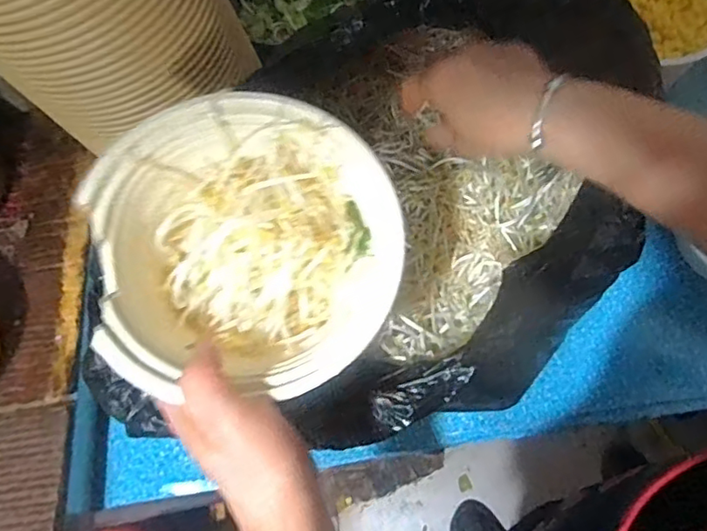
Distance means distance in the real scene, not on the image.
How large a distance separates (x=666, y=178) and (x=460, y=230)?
23.0 cm

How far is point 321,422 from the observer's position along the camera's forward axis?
0.408m

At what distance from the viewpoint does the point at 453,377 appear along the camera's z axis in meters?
0.396

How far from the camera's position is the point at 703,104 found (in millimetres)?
568

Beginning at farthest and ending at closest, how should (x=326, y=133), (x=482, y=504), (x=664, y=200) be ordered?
(x=482, y=504), (x=326, y=133), (x=664, y=200)

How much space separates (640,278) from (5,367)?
22.14 inches

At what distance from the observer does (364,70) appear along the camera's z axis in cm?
54.8

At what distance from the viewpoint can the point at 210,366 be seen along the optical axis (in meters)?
0.304

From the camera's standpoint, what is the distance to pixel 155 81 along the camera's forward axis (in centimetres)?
41.0

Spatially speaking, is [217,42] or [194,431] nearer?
[194,431]

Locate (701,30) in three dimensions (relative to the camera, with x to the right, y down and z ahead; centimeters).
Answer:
(33.0, -22.3, 48.7)

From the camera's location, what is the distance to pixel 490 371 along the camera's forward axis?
0.413 meters

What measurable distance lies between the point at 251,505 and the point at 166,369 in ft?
0.258

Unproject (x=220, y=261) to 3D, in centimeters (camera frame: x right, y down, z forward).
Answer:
(-7.5, -0.4, 35.7)

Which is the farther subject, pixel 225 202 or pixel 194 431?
pixel 225 202

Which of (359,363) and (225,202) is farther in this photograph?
(359,363)

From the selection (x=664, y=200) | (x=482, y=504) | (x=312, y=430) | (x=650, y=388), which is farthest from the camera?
(x=482, y=504)

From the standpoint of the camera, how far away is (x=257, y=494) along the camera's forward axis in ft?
0.973

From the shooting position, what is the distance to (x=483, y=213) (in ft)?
1.575

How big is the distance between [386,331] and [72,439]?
0.932 ft

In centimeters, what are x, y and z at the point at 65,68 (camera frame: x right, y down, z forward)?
(-17.7, -12.5, 38.2)

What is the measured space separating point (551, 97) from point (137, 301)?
0.247 meters

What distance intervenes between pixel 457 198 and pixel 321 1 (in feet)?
0.950
